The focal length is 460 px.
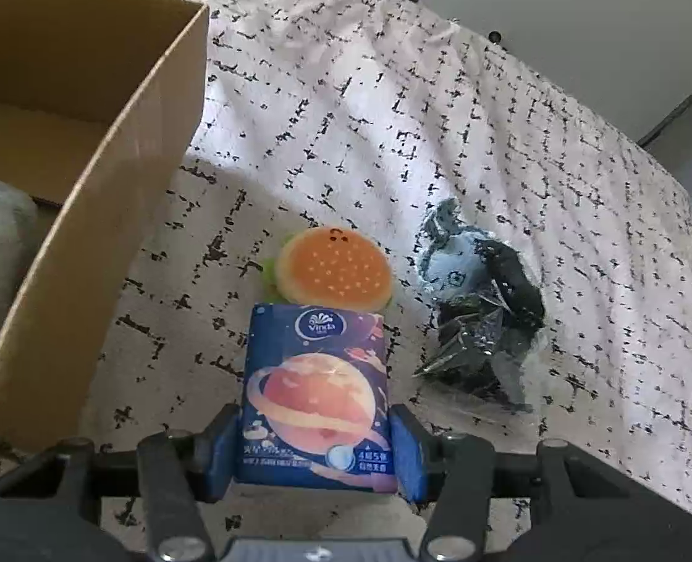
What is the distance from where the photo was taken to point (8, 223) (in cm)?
13.5

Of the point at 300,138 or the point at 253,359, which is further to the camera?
the point at 300,138

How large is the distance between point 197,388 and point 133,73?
0.163m

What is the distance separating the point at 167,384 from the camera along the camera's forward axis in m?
0.186

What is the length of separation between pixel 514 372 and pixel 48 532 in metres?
0.220

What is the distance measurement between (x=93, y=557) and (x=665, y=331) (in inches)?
17.16

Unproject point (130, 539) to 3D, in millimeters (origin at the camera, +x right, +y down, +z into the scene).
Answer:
(-86, 104, 149)

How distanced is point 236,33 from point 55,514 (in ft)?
1.121

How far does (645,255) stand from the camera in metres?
0.379

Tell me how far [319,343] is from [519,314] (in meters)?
0.130

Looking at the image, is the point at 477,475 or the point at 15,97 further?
the point at 15,97

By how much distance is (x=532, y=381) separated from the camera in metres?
0.271

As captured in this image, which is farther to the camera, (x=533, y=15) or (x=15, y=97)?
(x=533, y=15)

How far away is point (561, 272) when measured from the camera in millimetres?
324

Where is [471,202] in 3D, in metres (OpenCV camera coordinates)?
(0.090, -0.057, 0.319)

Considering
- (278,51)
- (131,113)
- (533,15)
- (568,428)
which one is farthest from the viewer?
(533,15)

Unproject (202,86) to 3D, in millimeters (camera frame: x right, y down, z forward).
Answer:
(-70, -99, 209)

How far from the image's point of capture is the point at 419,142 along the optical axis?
1.033 feet

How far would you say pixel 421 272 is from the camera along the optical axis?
261 mm

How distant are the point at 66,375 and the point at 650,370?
1.296ft

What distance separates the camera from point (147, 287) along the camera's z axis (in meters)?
0.202

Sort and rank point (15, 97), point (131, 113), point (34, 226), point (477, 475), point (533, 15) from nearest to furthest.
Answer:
1. point (477, 475)
2. point (131, 113)
3. point (34, 226)
4. point (15, 97)
5. point (533, 15)

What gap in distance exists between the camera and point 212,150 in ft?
0.837
